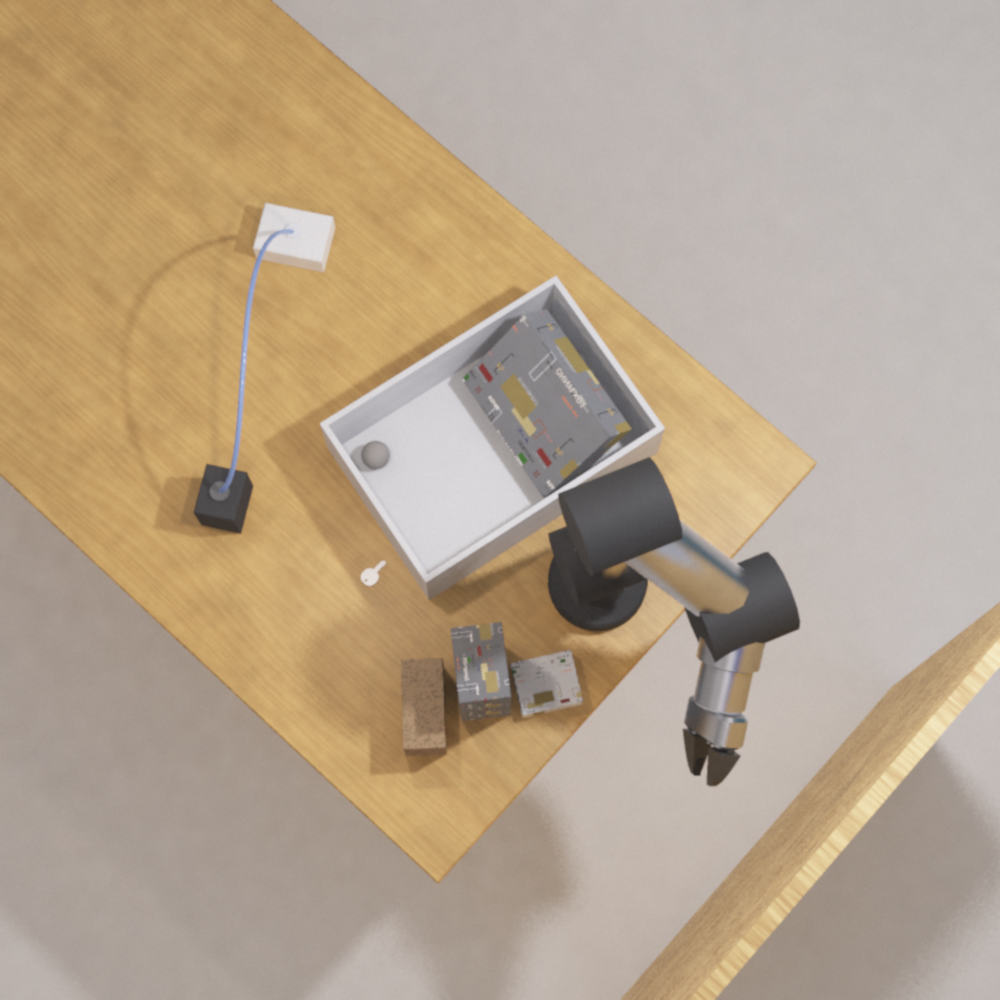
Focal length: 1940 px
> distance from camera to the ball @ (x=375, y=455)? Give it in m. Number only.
2.66
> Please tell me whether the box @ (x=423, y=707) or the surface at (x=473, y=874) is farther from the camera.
surface at (x=473, y=874)
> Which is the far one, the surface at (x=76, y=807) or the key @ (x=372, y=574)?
surface at (x=76, y=807)
